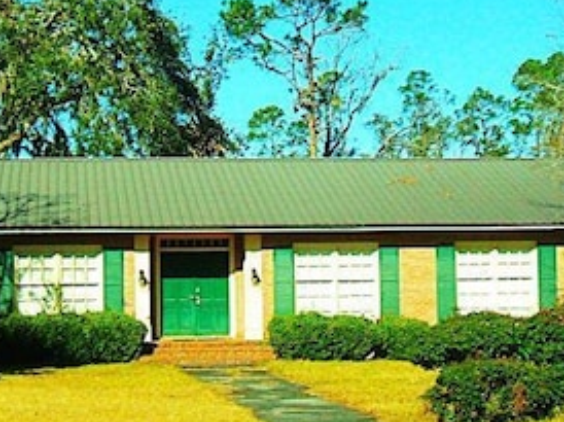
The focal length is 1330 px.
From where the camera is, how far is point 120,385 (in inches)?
817

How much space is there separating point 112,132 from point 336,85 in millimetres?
15295

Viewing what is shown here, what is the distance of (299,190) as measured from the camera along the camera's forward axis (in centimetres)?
2999

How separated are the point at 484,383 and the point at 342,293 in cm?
1364

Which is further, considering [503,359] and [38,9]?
[38,9]

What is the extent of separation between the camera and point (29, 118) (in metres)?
38.2

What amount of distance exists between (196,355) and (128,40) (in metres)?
14.5

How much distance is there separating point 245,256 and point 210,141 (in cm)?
1697

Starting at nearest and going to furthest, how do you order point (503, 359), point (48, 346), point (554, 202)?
point (503, 359) → point (48, 346) → point (554, 202)

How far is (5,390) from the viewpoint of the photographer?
64.9 ft

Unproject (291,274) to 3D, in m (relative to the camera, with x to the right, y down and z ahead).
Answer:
(0.19, 1.32, 27.49)

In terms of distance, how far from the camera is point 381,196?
29.6 meters

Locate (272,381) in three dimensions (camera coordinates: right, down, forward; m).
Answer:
(-0.15, 2.75, 21.40)

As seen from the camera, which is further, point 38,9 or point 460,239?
point 38,9

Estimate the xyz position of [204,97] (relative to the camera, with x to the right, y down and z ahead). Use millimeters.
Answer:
(-2644, -3873, 45401)

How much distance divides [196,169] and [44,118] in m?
8.85

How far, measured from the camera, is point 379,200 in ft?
96.0

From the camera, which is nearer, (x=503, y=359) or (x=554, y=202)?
(x=503, y=359)

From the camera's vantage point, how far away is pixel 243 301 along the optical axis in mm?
27935

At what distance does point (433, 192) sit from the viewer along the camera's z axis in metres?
30.0

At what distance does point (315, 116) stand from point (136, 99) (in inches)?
575

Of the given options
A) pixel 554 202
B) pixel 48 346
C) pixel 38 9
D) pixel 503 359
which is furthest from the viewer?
pixel 38 9

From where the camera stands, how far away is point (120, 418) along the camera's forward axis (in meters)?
15.4
